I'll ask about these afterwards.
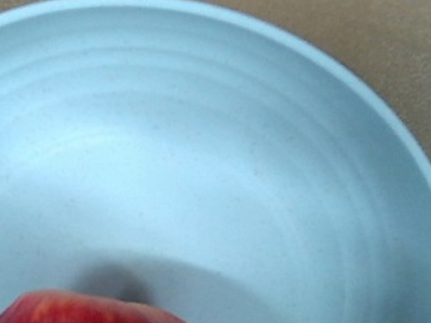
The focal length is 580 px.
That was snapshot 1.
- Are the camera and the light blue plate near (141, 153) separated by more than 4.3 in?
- yes
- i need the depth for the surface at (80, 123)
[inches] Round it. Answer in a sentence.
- Its depth is about 7 in.
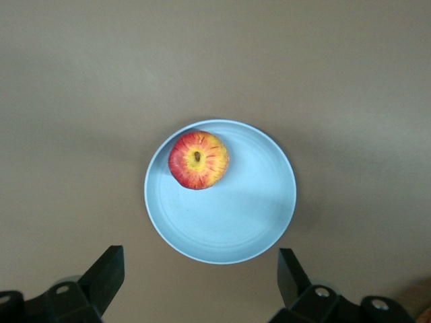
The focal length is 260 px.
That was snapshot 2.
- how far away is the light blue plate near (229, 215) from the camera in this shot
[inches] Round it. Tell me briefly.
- Roughly 15 in.
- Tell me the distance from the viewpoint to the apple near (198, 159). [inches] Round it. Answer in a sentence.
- Its depth is about 12 in.
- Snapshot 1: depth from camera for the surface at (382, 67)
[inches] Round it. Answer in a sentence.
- The surface at (382, 67) sits about 7 in away.
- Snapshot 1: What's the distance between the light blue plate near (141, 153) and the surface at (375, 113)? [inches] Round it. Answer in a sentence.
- That's roughly 3 in.
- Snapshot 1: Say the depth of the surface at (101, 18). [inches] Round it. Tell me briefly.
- Approximately 6 in.
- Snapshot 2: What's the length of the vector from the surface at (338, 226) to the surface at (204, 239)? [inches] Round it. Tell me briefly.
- Just about 8 in.
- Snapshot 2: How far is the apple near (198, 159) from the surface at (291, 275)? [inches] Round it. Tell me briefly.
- Approximately 8 in.
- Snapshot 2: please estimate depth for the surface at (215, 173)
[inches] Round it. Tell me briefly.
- Looks like 12 in.
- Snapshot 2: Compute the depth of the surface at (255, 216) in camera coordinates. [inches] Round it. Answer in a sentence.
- It's roughly 14 in from the lens.
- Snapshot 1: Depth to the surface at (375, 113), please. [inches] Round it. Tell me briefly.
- Looks like 6 in.
